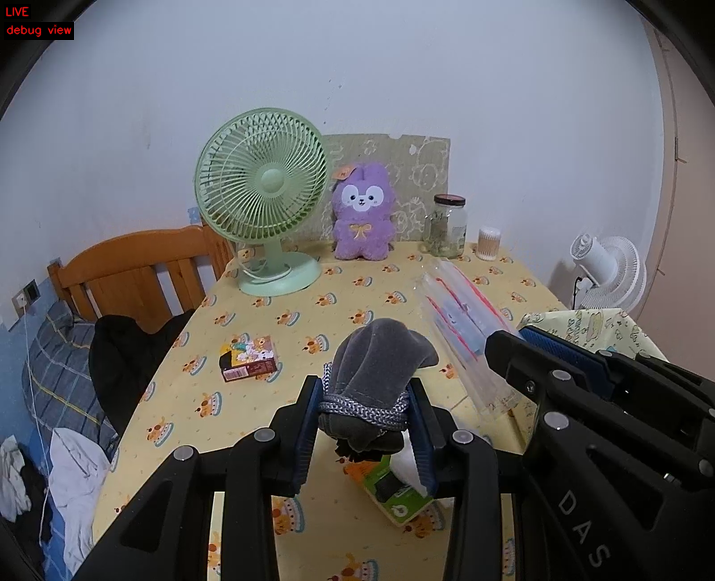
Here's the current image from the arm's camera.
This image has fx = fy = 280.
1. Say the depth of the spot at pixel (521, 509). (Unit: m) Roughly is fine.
0.05 m from the camera.
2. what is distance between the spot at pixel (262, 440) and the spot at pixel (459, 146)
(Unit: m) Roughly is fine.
About 0.74 m apart.
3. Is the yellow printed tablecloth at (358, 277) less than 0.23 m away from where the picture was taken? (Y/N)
N.
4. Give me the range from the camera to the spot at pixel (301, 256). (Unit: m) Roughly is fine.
0.59 m or so.
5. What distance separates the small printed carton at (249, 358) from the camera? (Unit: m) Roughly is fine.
That's 0.32 m.
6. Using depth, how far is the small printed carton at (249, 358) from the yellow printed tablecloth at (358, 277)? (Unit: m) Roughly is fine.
Around 0.29 m.
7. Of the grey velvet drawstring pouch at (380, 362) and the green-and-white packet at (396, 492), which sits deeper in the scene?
That would be the green-and-white packet.
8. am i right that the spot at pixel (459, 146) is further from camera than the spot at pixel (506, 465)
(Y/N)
Y.
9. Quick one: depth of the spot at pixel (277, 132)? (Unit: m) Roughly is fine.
About 0.33 m.
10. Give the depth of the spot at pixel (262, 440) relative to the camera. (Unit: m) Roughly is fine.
Its depth is about 0.07 m.
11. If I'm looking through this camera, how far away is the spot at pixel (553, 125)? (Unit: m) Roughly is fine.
That's 0.51 m.
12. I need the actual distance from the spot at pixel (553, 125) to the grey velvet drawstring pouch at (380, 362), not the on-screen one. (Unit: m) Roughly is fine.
0.89 m
